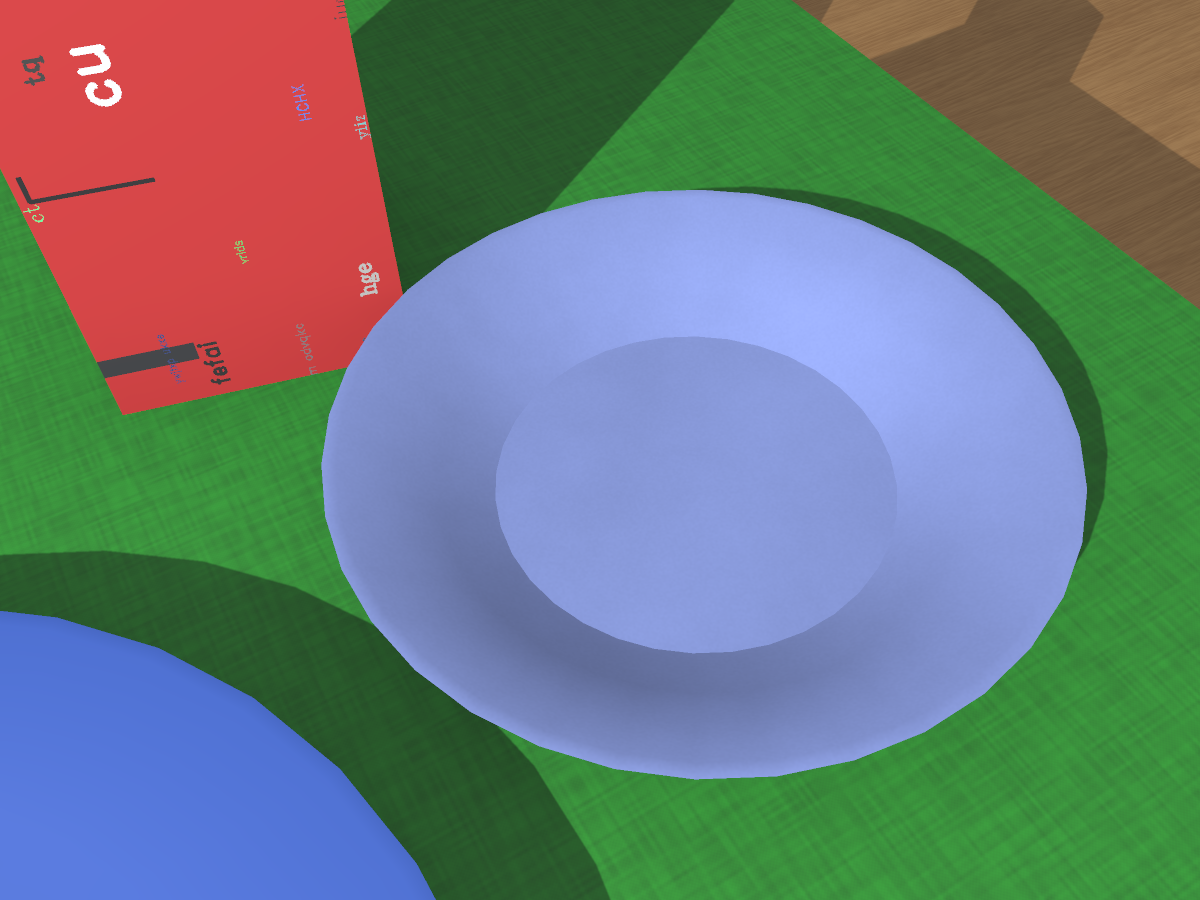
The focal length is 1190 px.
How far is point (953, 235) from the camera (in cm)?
32.8
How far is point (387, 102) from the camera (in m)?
0.373
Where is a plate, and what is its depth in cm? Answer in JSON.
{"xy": [704, 484], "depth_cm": 26.9}
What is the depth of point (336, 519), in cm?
24.3
